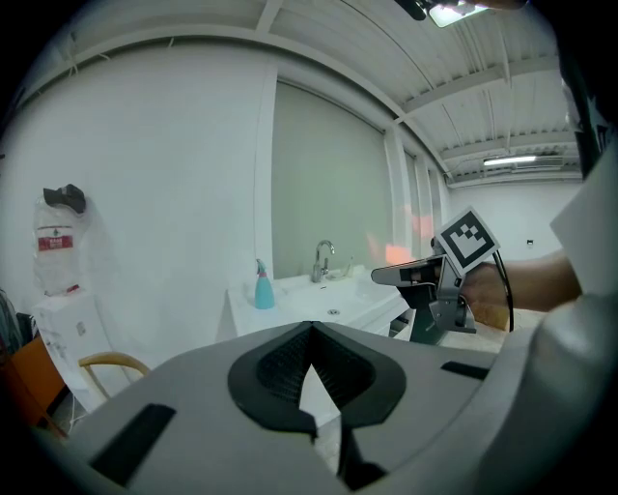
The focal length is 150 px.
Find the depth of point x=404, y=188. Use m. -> Around 1.574 m
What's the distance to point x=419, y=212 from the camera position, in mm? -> Around 2197 mm
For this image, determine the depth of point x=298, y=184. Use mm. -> Around 1011 mm
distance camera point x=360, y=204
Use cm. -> Around 136.2 cm
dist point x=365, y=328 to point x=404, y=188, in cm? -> Around 179.9 cm
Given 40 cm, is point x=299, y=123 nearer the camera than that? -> Nope
